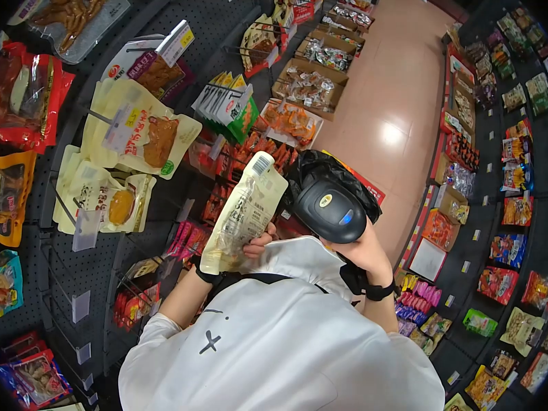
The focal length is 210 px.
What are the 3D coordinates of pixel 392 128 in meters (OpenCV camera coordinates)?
(0.912, -0.591, 1.360)

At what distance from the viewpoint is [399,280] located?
1081mm

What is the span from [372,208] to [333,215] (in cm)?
49.1

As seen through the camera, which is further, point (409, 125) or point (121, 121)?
point (409, 125)

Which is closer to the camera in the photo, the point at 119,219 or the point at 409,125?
the point at 119,219

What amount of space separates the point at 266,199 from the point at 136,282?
653mm

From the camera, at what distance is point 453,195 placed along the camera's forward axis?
1.108 meters

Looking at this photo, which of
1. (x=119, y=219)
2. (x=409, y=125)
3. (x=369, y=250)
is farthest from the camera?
(x=409, y=125)

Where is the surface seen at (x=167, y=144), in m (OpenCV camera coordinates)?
(-0.208, -0.120, 0.362)

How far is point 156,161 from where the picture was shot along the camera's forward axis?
1.158ft

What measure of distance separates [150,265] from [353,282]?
673mm

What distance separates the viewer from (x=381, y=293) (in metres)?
0.291

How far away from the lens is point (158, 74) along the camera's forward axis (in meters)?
0.351

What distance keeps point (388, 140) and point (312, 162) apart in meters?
1.013

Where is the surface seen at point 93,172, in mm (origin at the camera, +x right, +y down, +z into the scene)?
(-299, -54, 252)

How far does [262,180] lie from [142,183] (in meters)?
0.265

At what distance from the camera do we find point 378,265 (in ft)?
0.883

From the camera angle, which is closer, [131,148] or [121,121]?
[121,121]

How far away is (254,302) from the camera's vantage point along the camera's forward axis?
0.852 feet

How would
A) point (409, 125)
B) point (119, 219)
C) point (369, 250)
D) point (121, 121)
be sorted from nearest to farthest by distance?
point (121, 121), point (369, 250), point (119, 219), point (409, 125)

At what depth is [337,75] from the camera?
1.134 meters

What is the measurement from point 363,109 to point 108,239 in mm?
1698

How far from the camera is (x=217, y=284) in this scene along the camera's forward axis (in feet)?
1.236
